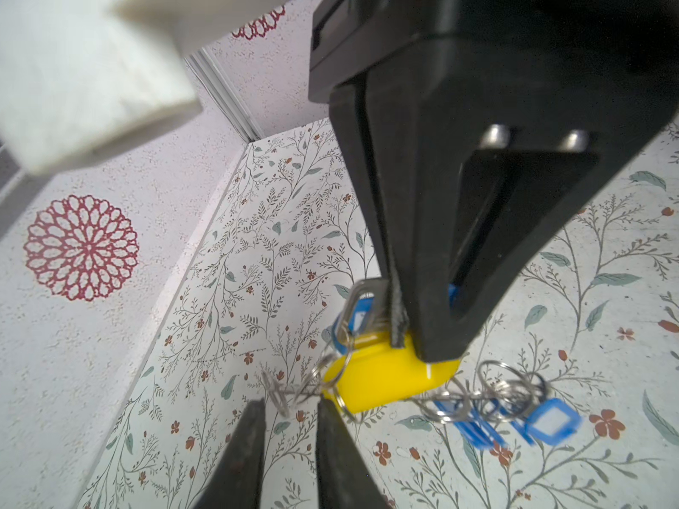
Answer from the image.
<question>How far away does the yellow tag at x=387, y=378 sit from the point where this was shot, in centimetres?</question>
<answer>about 9.5 cm</answer>
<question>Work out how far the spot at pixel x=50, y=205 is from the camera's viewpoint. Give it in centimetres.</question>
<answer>about 37.7 cm</answer>
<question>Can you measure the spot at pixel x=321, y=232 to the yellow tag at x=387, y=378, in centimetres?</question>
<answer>about 37.2 cm</answer>
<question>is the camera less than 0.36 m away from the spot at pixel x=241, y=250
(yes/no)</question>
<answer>no</answer>
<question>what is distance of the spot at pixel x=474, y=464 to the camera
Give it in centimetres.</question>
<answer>about 26.0 cm</answer>
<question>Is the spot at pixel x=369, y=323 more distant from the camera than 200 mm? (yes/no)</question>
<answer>no</answer>
